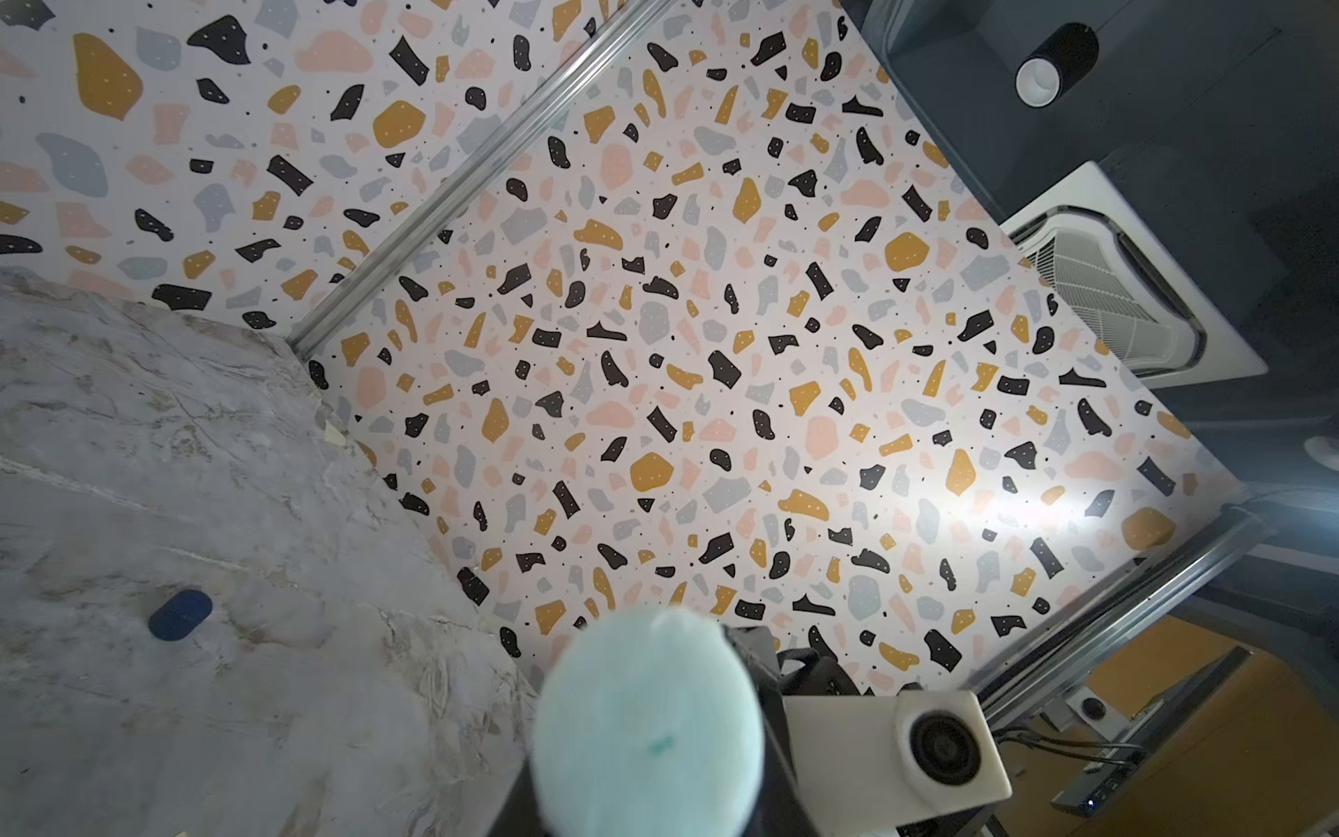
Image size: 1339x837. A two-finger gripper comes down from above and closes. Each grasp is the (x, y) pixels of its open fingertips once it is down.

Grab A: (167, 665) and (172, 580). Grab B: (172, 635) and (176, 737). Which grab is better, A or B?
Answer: A

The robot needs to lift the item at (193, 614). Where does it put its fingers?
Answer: [[144, 601], [208, 640]]

